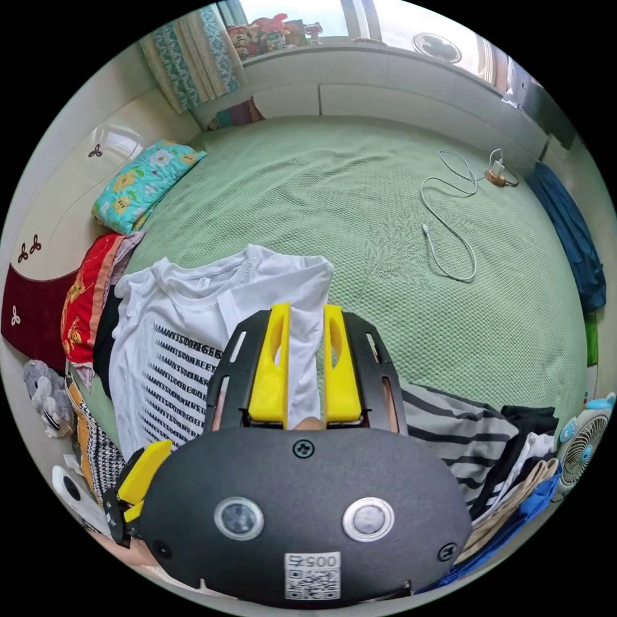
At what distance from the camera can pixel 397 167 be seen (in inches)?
14.34

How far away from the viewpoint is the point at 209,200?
0.391 meters

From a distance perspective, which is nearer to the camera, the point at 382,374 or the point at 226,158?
the point at 382,374

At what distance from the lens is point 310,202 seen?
34.2 cm

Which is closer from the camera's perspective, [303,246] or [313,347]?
[313,347]

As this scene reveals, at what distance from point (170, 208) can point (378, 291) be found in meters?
0.690

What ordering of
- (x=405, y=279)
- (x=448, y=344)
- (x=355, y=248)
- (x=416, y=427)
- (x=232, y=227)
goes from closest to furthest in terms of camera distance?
1. (x=416, y=427)
2. (x=448, y=344)
3. (x=405, y=279)
4. (x=355, y=248)
5. (x=232, y=227)

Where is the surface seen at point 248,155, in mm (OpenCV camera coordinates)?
(-218, -546, 464)

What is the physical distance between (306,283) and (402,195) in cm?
31.7

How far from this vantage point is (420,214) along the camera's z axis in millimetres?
302

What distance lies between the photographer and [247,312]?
260 millimetres

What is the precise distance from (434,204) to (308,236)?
30.2 cm

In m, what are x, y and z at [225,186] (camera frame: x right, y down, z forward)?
(-0.241, -0.354, 0.404)

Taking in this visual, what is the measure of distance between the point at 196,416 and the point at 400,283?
15.17 inches

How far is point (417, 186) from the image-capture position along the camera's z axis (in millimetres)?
330

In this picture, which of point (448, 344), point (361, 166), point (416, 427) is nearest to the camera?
point (416, 427)

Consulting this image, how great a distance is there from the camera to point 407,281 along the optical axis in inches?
9.88

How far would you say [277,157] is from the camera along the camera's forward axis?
1.401 ft

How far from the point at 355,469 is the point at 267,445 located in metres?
0.028

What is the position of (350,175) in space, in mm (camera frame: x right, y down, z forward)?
(100, -343, 371)

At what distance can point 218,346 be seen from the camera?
0.829 feet

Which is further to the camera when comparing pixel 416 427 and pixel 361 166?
pixel 361 166

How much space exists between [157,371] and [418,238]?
1.810ft
